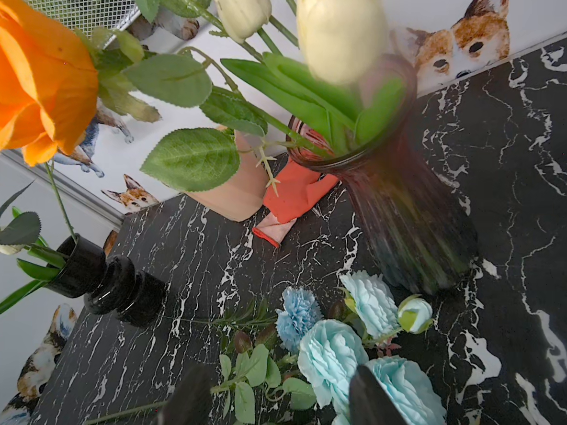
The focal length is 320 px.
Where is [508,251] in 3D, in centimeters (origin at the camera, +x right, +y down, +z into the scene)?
(22.0, 3.5, 31.9)

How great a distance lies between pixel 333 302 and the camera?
40.3 centimetres

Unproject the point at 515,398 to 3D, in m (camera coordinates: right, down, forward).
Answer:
(0.185, 0.138, 0.265)

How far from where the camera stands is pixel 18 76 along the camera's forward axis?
12.1 cm

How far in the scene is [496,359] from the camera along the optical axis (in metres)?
0.284

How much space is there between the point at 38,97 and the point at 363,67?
0.417ft

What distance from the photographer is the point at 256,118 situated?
0.682ft

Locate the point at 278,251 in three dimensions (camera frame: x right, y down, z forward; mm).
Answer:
(-9, 55, 501)

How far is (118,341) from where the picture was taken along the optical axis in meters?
0.632

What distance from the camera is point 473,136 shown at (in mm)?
405

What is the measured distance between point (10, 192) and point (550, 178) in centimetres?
104.3

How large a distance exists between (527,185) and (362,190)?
21.1 centimetres

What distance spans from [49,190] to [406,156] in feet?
3.086

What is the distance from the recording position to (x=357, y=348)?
30.5 centimetres

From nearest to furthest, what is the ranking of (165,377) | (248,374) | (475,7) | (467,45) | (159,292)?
(248,374) → (475,7) → (467,45) → (165,377) → (159,292)

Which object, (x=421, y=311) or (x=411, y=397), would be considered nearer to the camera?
(x=411, y=397)

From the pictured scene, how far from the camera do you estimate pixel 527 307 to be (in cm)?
28.9

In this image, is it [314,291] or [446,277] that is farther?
[314,291]

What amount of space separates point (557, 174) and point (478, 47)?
0.227 metres

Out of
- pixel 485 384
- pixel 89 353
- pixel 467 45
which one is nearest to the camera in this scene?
pixel 485 384

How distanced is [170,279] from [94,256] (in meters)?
0.146

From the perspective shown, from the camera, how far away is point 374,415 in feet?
0.243

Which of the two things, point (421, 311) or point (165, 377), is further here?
point (165, 377)
